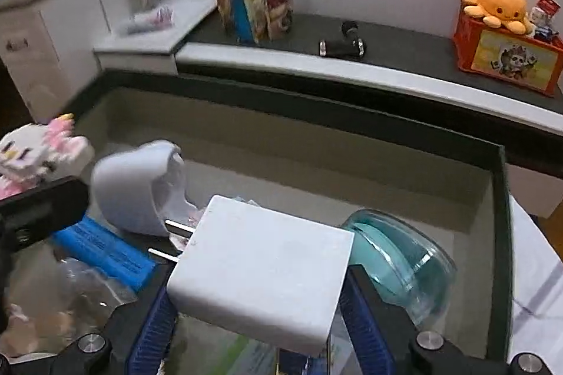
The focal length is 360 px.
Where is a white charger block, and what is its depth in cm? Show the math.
Location: (262, 274)
Edges: (183, 252), (338, 296)
Span in pixels = √((338 − 183)² + (296 − 252)²) = 161 px
Physical span ≈ 4.6 cm
Distance from the camera = focal length × physical span / span in pixels = 360 × 4.6 / 161 = 10.3 cm
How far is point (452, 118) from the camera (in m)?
0.804
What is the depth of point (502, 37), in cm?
73.1
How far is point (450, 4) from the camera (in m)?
0.902
